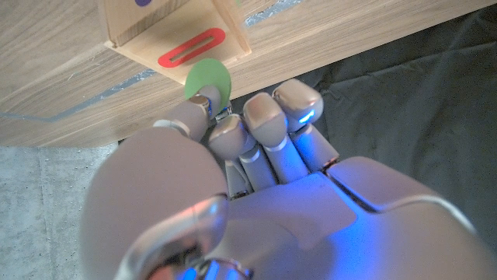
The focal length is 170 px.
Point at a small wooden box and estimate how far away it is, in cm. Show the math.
Location: (168, 33)
Opposite edges: (106, 42), (248, 42)
Size in pixels = 248 - 106 = 142 px
Physical size: about 11.3 cm
Depth = focal length * physical size / size in pixels = 170 * 11.3 / 142 = 13.5 cm
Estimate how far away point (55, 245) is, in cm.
52.9
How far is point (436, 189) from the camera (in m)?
0.44
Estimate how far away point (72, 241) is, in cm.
56.8
